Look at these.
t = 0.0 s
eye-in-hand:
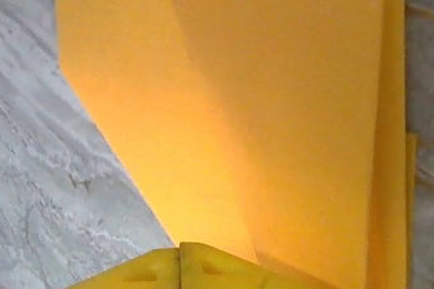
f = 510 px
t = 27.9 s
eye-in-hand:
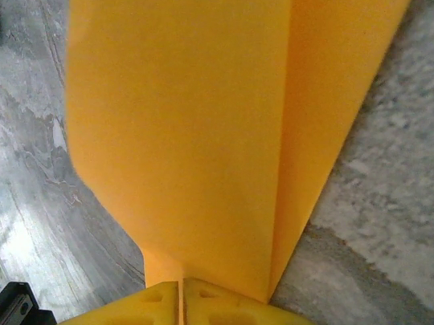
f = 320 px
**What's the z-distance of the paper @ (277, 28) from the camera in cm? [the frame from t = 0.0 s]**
Measured from the camera, the paper @ (277, 28) is 9.0 centimeters away.

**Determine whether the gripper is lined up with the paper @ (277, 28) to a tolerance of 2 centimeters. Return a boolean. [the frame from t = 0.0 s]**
false

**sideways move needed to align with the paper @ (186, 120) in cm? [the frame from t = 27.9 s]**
Compared with the fingertips, the paper @ (186, 120) sits off to the side by 0.1 centimeters to the right.

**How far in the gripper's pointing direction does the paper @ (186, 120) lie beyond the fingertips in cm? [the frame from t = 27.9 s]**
In the gripper's forward direction, the gap from the tips to the paper @ (186, 120) measures 1.1 centimeters.

